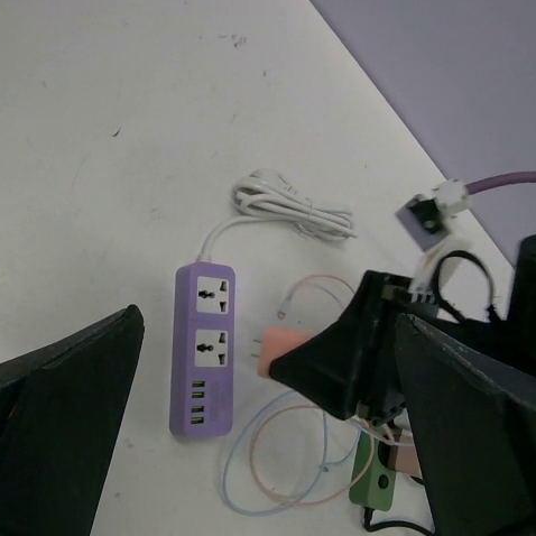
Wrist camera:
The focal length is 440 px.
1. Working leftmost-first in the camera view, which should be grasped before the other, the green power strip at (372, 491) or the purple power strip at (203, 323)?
the purple power strip
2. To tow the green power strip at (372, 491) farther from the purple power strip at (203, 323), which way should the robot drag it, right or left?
right
